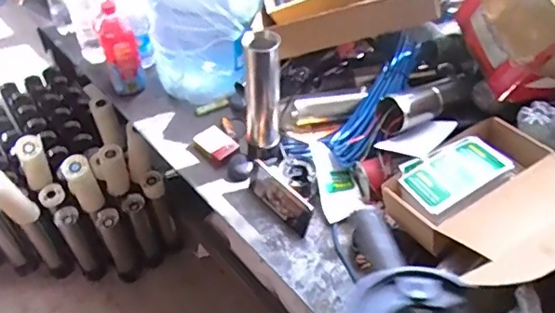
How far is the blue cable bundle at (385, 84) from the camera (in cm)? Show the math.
Edge pixels: (420, 44), (334, 159)
Real span ≈ 29.4 cm
Span in pixels = √((420 - 334)² + (159 - 44)²) = 144 px
Focal length ≈ 530 px
Depth = focal length × real span / span in pixels = 530 × 29.4 / 144 = 108.2 cm
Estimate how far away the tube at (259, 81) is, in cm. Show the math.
Edge pixels: (261, 30), (261, 148)
Real span ≈ 22.8 cm
Span in pixels = 148 - 30 = 118 px
Depth = focal length × real span / span in pixels = 530 × 22.8 / 118 = 102.4 cm
